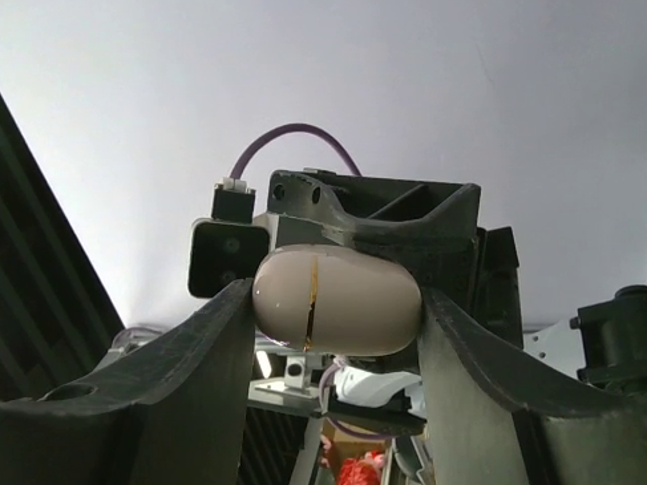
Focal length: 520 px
Prompt: Estimate the true distance between pixel 242,108 and pixel 291,83.
[A] 78 mm
[B] 214 mm
[C] 130 mm
[D] 47 mm
Response: A

Prompt: the depth at pixel 234,355?
[A] 116 mm
[B] 427 mm
[C] 819 mm
[D] 222 mm
Response: A

Prompt: When you look at this picture and think about how far things are from the camera, which would you say is nearer, pixel 291,83 or pixel 65,294?
[A] pixel 65,294
[B] pixel 291,83
Response: B

Prompt: how far away is pixel 165,76 from the camera in this shot
[A] 697 mm
[B] 1437 mm
Response: A

Prompt: Find which of pixel 443,20 and pixel 590,312 lies farther from the camera.
[A] pixel 443,20
[B] pixel 590,312
Response: A

